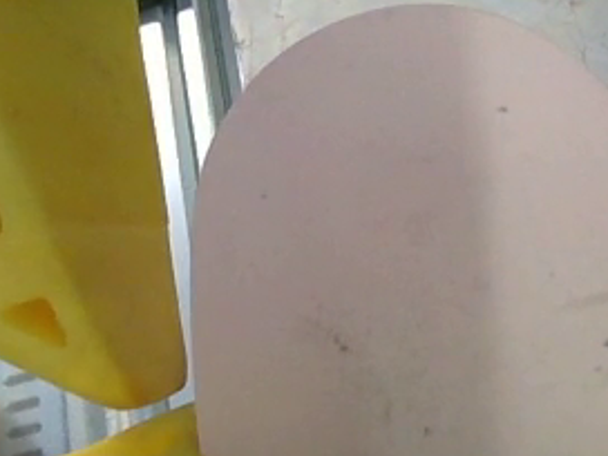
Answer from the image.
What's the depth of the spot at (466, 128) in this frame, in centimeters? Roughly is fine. 7
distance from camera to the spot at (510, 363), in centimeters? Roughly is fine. 7
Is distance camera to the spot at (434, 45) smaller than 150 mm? Yes.
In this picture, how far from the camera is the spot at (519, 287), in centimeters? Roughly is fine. 7
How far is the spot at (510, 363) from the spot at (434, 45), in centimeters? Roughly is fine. 3
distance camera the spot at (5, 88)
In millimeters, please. 90
